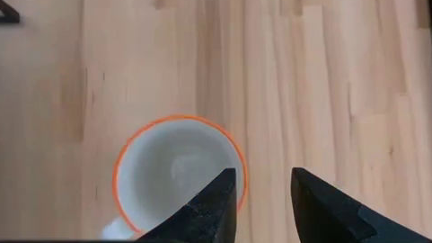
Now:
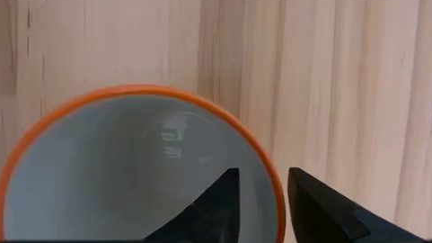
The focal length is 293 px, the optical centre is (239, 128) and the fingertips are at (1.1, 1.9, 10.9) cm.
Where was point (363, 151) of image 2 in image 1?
[308, 164]
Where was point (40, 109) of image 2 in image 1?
[97, 153]
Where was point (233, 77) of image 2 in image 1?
[218, 119]
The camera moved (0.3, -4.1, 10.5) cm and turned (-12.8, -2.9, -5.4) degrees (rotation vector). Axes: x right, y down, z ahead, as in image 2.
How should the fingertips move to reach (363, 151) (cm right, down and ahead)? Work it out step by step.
In image 1: (308, 164)
Lens distortion: small
With the camera's turn undone = (308, 164) rotated by (12.8, 2.9, 5.4) degrees = (323, 105)
Parallax in y = 105 - 151 = -46 px
Pixels from centre = 105 - 128 = -23 px
Depth = (focal length * move down - pixels from centre * move ahead) / parallax = (293 * (-4.1) - (-23) * 10.5) / (-46) = (-1201.3 - (-241.5)) / (-46) = -959.8 / (-46) = 20.9 cm
Right of the camera = (x - centre x) * depth / focal length = (363 - 239) * 20.9 / 293 = 8.8 cm
Down from the camera = (y - centre y) * depth / focal length = (151 - 128) * 20.9 / 293 = 1.6 cm
From the fingertips = (right, down, depth) - fingertips = (8.8, 1.6, 20.9) - (1.1, 1.9, 10.9) = (7.7, -0.3, 10.0) cm
Would the fingertips close on that exact spot? no
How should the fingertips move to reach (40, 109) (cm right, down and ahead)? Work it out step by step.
In image 1: (97, 153)
Lens distortion: small
With the camera's turn undone = (97, 153) rotated by (12.8, 2.9, 5.4) degrees = (115, 75)
Parallax in x = 115 - 40 = 75 px
Pixels from centre = 115 - 239 = -124 px
Depth = (focal length * move right - pixels from centre * move ahead) / parallax = (293 * 0.3 - (-124) * 10.5) / 75 = (87.9 - (-1302)) / 75 = 1389.9 / 75 = 18.5 cm
Right of the camera = (x - centre x) * depth / focal length = (40 - 239) * 18.5 / 293 = -12.6 cm
Down from the camera = (y - centre y) * depth / focal length = (109 - 128) * 18.5 / 293 = -1.2 cm
From the fingertips = (right, down, depth) - fingertips = (-12.6, -1.2, 18.5) - (1.1, 1.9, 10.9) = (-13.7, -3.1, 7.6) cm
Would the fingertips close on that exact spot? no
